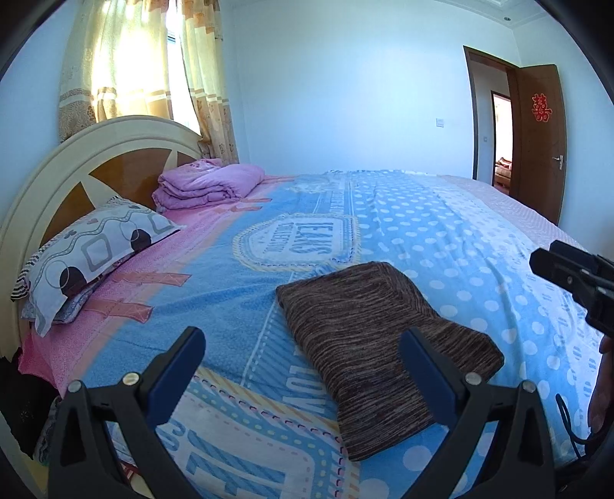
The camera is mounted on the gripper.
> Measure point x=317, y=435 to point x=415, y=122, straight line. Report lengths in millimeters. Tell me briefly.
2549 mm
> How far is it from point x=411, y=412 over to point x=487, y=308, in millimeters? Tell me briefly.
approx 241 mm
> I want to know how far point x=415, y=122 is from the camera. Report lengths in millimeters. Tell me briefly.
1846 mm.
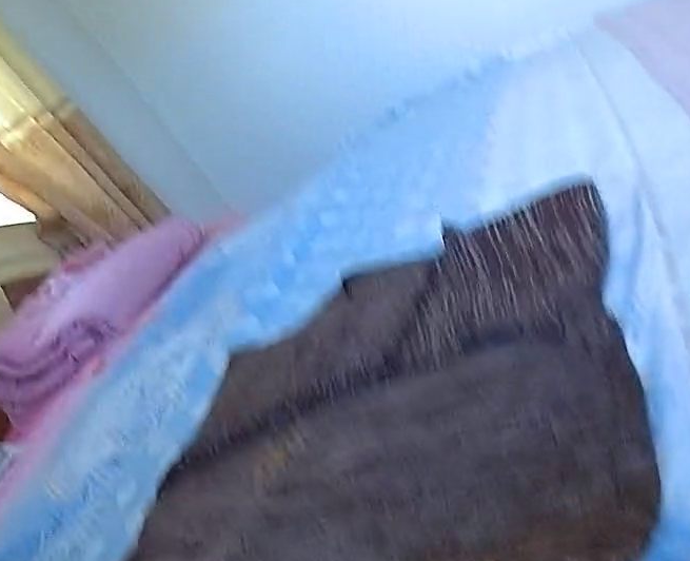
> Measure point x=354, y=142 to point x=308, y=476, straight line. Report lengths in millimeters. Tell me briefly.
1283 mm
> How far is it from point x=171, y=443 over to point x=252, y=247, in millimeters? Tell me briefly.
approx 603 mm
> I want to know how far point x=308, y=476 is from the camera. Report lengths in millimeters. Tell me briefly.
378 mm.
